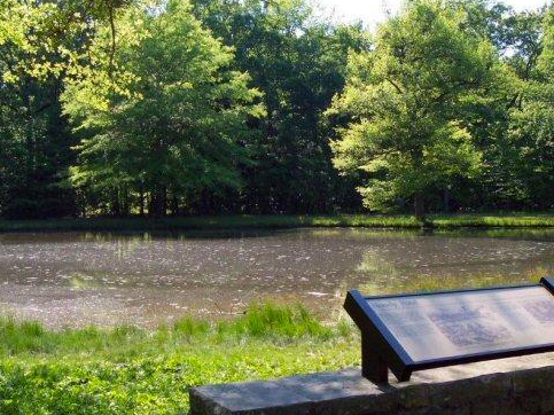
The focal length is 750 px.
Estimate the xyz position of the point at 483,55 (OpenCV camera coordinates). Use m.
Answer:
(9.03, -6.65, 32.61)

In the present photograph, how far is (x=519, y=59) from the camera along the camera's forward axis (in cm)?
5244

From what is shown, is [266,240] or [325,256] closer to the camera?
[325,256]

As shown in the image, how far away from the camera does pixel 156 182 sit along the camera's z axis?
36455mm

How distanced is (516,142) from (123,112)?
20.5 m

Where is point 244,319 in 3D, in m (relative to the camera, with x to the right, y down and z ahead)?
(-0.43, 1.51, 10.26)

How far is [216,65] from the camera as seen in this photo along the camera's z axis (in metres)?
35.2

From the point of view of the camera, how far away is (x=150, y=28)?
108 feet

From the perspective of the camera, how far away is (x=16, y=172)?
38637 mm

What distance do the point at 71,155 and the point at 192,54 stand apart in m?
9.62

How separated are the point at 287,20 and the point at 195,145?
549 inches

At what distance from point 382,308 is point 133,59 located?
31196mm

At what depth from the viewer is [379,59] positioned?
31979 mm

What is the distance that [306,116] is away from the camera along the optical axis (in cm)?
4266

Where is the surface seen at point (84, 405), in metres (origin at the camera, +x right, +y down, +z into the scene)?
(-1.40, 1.44, 5.57)

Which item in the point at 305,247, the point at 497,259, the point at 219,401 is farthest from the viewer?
the point at 305,247

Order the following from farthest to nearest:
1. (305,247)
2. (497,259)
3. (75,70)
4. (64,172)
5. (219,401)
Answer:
(64,172)
(305,247)
(497,259)
(75,70)
(219,401)

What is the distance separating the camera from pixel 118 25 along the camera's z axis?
12114 millimetres

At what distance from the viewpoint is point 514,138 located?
129 feet

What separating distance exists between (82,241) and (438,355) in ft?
81.8

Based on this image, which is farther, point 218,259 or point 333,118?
point 333,118

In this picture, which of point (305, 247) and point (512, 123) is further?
point (512, 123)

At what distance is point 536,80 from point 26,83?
91.9 feet
